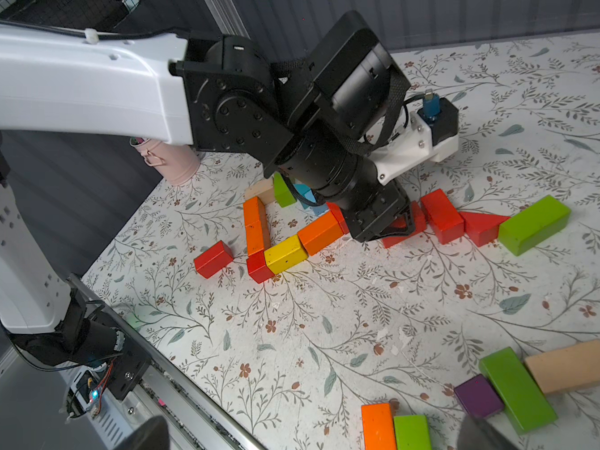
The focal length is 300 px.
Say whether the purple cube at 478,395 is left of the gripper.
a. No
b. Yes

a. No

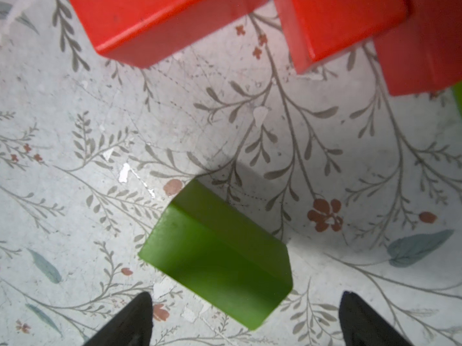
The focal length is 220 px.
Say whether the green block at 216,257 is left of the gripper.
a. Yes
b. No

a. Yes

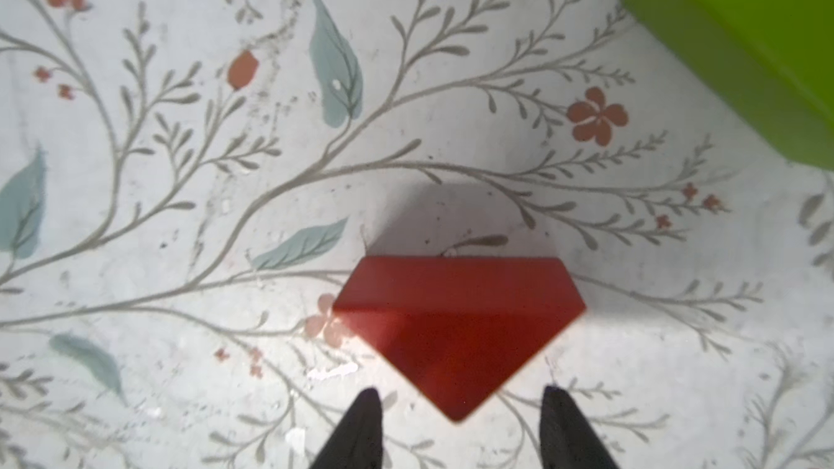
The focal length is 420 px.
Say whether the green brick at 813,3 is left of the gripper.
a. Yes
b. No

b. No

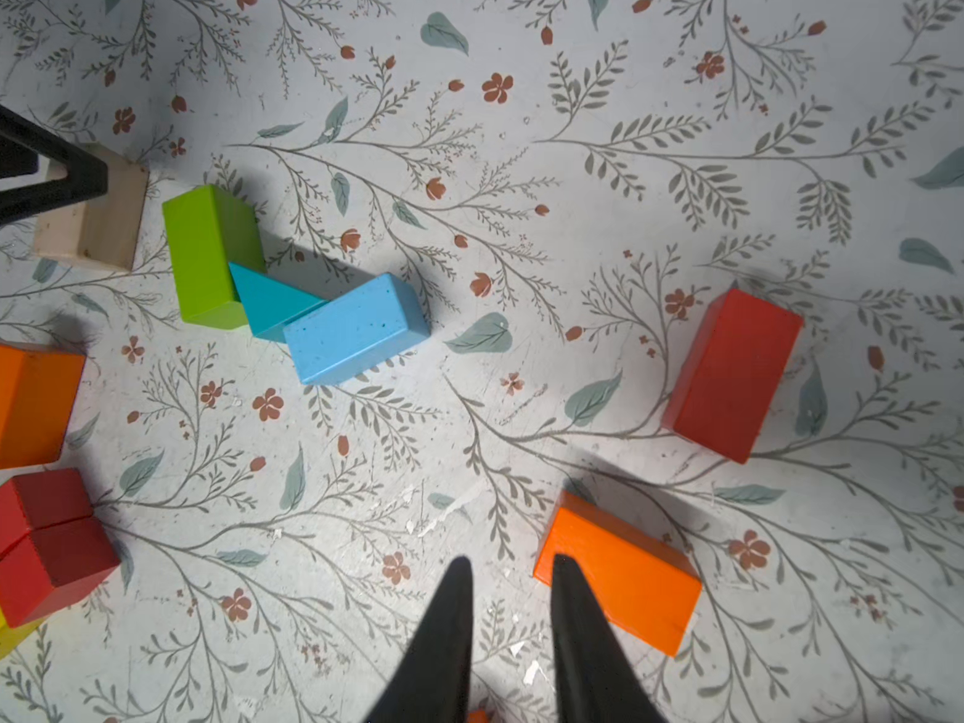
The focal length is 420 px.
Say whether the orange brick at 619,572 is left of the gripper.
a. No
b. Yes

a. No

